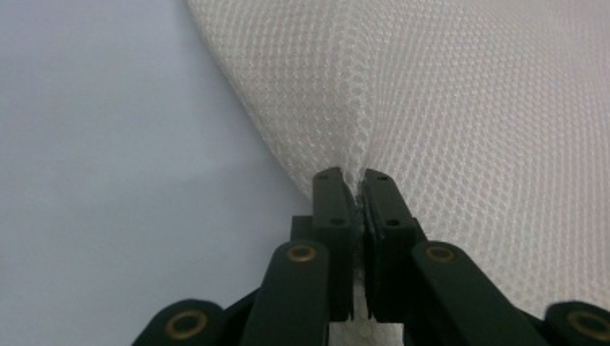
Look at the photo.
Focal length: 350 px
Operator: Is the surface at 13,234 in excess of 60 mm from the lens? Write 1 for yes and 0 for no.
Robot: 1
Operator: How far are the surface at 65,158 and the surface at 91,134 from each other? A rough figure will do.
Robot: Straight line: 13 mm.
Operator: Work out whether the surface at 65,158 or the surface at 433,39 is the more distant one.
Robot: The surface at 433,39 is the farther one.
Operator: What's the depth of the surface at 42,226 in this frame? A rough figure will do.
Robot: 123 mm from the camera.
